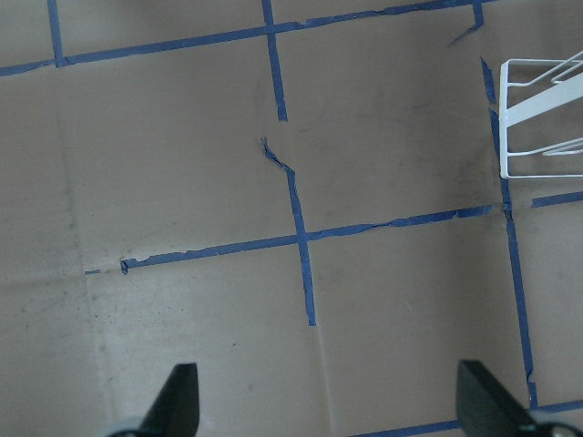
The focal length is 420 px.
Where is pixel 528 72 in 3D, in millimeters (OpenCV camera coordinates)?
(265, -164, 479)

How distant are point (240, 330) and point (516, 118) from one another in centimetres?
38.3

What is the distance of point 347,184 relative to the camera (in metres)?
0.481

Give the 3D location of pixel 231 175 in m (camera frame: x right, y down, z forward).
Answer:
(-0.074, -0.046, 0.479)

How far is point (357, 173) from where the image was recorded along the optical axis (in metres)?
0.481

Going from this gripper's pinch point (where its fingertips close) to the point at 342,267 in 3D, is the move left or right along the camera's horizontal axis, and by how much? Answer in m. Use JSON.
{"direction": "right", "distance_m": 0.042}

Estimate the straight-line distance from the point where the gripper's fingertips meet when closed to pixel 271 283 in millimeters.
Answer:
324

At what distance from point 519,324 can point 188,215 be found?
1.314ft

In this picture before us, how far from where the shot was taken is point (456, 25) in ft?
1.573

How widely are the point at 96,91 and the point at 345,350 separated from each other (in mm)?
409

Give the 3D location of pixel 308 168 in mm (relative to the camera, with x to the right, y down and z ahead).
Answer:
(13, -54, 480)

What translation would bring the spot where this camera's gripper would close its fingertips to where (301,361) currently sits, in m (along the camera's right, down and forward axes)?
(-0.006, 0.107, 0.322)

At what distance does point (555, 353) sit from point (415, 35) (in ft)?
1.313

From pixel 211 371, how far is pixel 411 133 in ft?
1.166

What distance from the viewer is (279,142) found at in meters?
0.479

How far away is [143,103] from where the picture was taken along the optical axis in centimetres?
47.7

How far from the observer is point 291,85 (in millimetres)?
479

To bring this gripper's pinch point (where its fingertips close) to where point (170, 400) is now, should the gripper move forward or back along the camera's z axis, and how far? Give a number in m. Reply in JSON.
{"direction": "back", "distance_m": 0.040}

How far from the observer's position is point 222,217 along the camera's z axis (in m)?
0.480

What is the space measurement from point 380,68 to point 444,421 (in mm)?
411

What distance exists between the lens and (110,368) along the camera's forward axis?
48.0 centimetres

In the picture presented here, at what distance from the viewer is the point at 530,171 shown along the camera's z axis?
1.580ft
